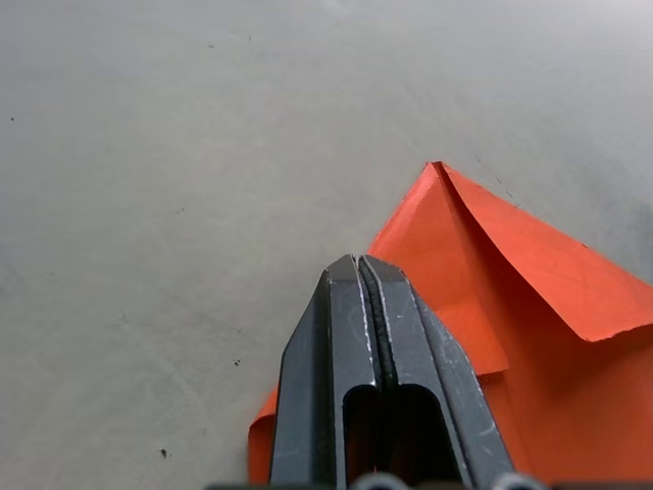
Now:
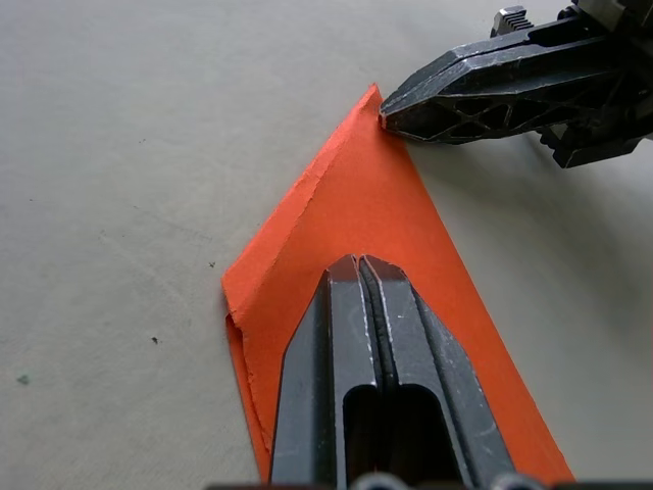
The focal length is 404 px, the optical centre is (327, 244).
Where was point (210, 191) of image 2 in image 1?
[245, 274]
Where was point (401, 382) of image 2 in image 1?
on the gripper
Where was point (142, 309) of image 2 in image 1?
[154, 413]
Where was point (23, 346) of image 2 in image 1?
[17, 454]
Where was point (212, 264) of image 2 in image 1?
[237, 362]
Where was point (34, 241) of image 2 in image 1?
[49, 323]
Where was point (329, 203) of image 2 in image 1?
hidden
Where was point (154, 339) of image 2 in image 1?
[163, 452]
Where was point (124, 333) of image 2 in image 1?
[132, 442]
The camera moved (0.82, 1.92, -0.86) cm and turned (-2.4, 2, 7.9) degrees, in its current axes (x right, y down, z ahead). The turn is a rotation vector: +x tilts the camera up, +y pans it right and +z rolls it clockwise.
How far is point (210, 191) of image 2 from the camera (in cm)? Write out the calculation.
Same point in image 1: (245, 274)
Lens distortion: small
Without the rotation = (245, 274) rotated by (2.4, -2, -7.9) degrees = (234, 269)
Parallax in y = 269 - 191 = 78 px
Pixels from centre = 269 - 244 = 25 px
Depth = (focal length * move down - pixels from centre * move ahead) / parallax = (404 * 1.92 - 25 * (-0.86)) / 78 = (775.68 - (-21.5)) / 78 = 797.18 / 78 = 10.2 cm
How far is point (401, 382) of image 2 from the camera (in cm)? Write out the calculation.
Same point in image 1: it moves with the camera, so can't triangulate
Depth ≈ 5.9 cm
